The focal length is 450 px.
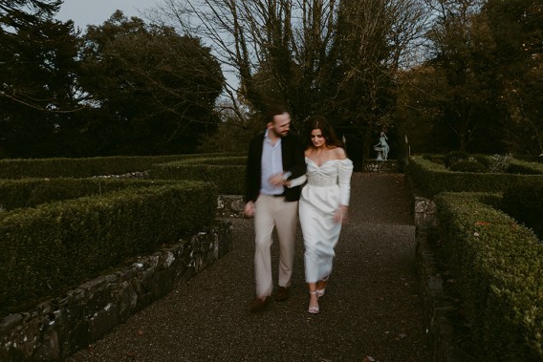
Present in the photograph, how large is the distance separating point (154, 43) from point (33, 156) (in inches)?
427

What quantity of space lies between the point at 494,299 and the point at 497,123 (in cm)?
2950

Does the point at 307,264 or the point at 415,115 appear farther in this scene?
the point at 415,115

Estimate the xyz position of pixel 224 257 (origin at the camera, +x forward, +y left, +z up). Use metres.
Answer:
(6.51, 0.69, -1.11)

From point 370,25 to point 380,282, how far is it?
1184cm

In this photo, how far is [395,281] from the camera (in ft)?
17.4

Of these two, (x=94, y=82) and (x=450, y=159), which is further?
(x=94, y=82)

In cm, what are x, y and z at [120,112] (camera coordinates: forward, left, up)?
(2788, 937, 428)

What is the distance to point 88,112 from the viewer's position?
85.7 feet

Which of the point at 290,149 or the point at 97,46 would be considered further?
the point at 97,46

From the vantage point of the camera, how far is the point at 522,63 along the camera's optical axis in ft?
80.7

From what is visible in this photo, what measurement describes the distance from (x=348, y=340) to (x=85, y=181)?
5500 mm

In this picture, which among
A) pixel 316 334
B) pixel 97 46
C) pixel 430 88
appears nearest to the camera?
pixel 316 334

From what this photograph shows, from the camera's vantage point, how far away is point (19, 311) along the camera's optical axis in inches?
124

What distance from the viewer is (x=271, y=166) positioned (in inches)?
173

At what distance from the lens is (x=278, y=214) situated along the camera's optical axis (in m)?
4.45

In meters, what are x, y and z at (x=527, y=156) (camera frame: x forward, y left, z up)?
(22.08, -12.73, 1.24)

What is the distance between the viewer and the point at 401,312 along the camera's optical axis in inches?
170

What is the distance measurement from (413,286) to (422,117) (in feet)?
77.2

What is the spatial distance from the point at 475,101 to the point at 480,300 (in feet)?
85.9

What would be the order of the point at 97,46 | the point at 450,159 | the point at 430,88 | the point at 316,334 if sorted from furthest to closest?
the point at 97,46 > the point at 430,88 > the point at 450,159 > the point at 316,334

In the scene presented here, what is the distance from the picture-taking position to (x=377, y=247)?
23.1 ft

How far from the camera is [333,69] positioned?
51.1ft
